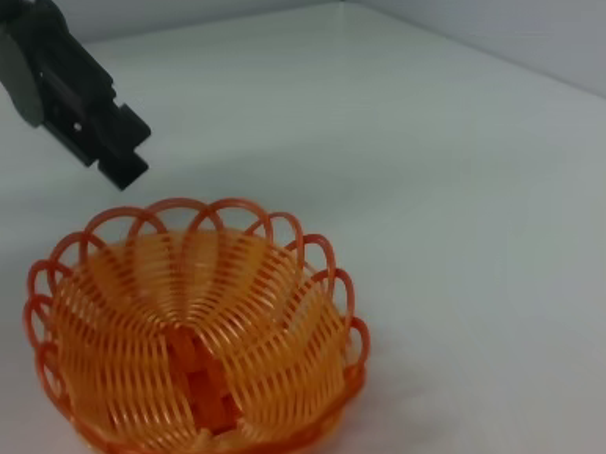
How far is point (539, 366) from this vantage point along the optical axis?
40.4cm

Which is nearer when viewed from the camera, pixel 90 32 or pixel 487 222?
pixel 487 222

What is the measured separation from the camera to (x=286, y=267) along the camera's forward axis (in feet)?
1.369

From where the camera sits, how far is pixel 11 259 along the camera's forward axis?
504 mm

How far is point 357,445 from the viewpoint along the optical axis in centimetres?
36.4

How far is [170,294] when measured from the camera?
436 mm

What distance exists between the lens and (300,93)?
72.8 centimetres

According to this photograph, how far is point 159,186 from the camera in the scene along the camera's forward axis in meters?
0.581

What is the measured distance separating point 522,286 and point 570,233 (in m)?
0.065

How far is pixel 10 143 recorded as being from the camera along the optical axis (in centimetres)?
65.7

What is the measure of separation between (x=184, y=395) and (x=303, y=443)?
0.081m

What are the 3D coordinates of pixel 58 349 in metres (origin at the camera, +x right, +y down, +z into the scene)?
(-0.093, 0.047, 0.361)

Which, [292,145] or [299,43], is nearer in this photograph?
[292,145]

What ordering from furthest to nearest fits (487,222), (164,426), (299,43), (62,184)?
(299,43) → (62,184) → (487,222) → (164,426)

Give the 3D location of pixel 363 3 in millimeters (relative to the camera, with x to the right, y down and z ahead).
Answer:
(61, -226, 955)

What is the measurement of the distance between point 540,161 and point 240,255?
0.788 feet

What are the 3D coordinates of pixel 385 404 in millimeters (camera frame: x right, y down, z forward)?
(32, 70, 385)

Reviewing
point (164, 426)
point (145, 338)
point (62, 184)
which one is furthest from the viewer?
point (62, 184)

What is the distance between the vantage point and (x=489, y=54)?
79.4 cm

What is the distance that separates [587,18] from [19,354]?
18.26 inches

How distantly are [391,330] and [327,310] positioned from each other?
58 millimetres

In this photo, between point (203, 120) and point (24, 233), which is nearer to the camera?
point (24, 233)

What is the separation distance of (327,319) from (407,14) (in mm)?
561
